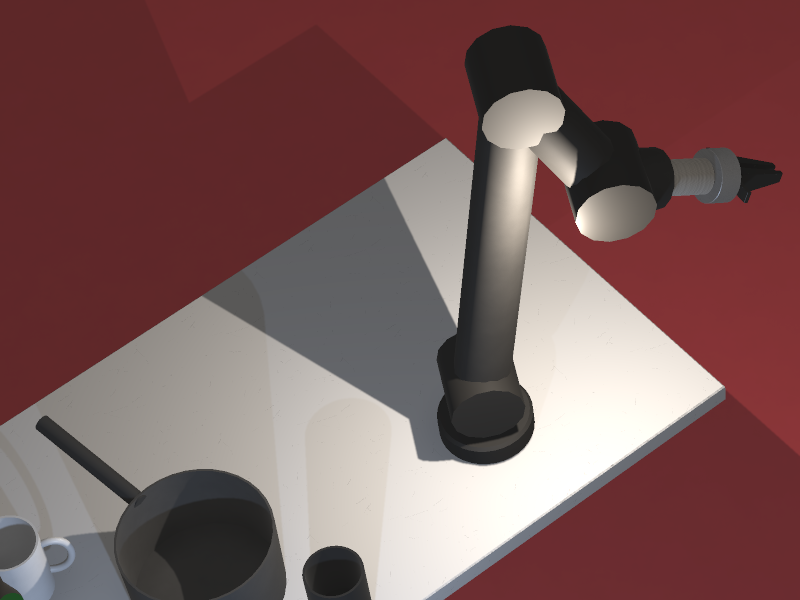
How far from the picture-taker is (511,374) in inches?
137.04

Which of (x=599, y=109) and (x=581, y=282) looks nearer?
(x=581, y=282)

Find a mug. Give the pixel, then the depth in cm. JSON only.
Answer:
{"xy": [29, 558], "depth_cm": 341.2}

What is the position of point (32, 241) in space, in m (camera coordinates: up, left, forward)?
(0.103, 0.648, 4.889)

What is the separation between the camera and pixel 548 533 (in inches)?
172.37

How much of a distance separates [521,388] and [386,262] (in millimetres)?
316

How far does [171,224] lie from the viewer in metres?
4.88

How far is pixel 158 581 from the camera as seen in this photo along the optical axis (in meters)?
3.48

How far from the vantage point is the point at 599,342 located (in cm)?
364.8

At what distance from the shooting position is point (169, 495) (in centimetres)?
347.0

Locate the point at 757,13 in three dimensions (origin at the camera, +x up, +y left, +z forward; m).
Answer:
(0.520, -0.649, 5.037)

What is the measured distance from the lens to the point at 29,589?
3.45 metres

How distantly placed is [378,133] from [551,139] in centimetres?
186.7

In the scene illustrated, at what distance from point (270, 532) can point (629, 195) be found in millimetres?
679

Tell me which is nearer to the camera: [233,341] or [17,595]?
[17,595]

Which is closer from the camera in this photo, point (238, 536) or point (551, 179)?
point (238, 536)

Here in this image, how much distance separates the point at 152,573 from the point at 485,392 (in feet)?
1.57

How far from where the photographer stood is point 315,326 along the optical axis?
3720 millimetres
